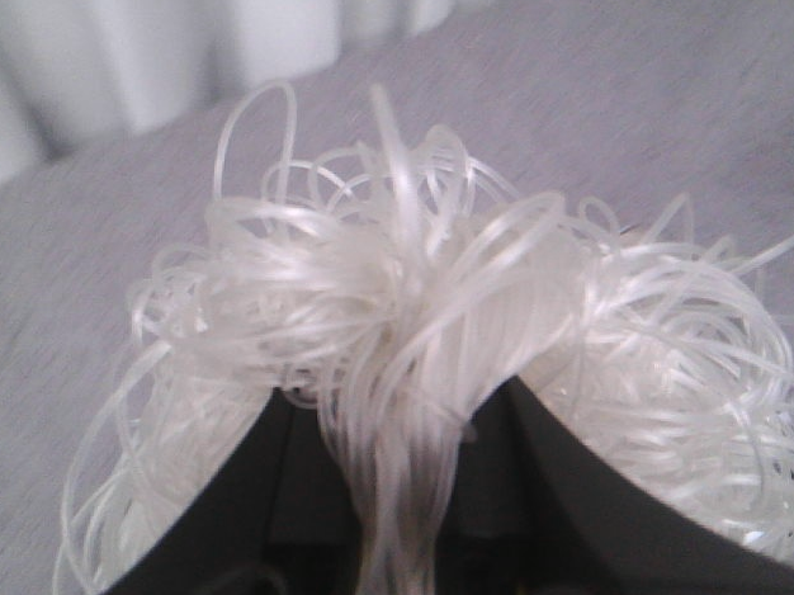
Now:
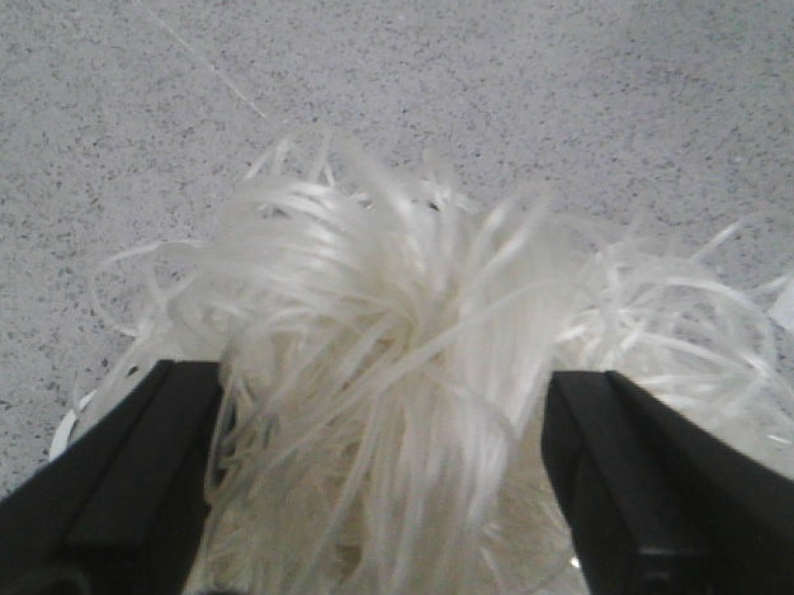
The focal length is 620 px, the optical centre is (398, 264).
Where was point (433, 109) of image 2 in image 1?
[649, 188]
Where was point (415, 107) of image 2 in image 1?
[639, 185]
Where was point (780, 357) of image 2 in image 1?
out of view
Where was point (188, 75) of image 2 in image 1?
[513, 151]
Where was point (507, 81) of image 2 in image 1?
[695, 178]
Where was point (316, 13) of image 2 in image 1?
[583, 124]
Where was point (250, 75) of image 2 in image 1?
[546, 155]
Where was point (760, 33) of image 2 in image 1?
out of view
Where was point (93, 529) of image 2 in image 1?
on the gripper
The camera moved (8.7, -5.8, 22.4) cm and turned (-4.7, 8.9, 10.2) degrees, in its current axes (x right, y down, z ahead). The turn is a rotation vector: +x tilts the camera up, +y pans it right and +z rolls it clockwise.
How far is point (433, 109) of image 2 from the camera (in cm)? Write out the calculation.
Same point in image 1: (649, 188)
Lens distortion: small
Corrected for the turn = (649, 188) rotated by (4.7, -8.9, -10.2) degrees = (525, 107)
Shift in x = 525 - 433 = 92 px
Pixels from centre = 525 - 398 = 127 px
Depth = (focal length × move right - pixels from centre × move ahead) / shift = (620 × 8.7 - 127 × 22.4) / 92 = (5394 - 2844.8) / 92 = 2549.2 / 92 = 27.7 cm
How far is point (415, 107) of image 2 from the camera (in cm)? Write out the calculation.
Same point in image 1: (639, 185)
Lens distortion: small
Corrected for the turn = (639, 185) rotated by (4.7, -8.9, -10.2) degrees = (516, 105)
Shift in x = 516 - 415 = 101 px
Pixels from centre = 516 - 398 = 118 px
Depth = (focal length × move right - pixels from centre × move ahead) / shift = (620 × 8.7 - 118 × 22.4) / 101 = (5394 - 2643.2) / 101 = 2750.8 / 101 = 27.2 cm
